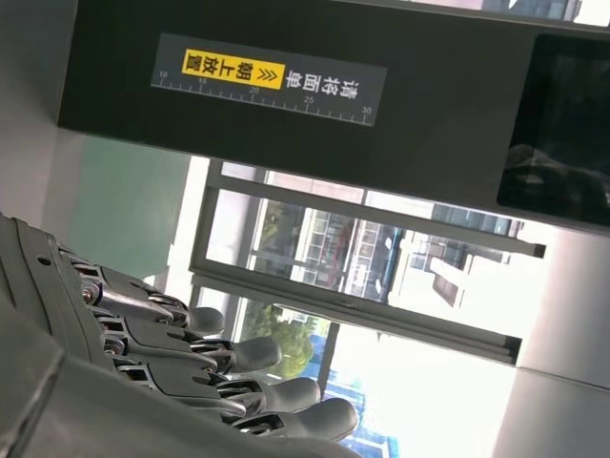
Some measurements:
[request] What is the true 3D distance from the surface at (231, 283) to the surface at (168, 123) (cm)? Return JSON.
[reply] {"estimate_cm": 195.8}
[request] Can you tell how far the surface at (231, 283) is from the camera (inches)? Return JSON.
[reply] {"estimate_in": 88.9}
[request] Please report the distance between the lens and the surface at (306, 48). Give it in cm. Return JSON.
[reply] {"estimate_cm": 34.5}
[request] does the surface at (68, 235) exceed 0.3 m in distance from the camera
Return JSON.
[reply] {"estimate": true}
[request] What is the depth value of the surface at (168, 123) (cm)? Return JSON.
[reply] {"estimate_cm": 36.4}
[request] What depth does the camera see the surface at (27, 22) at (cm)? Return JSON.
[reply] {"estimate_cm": 32.5}
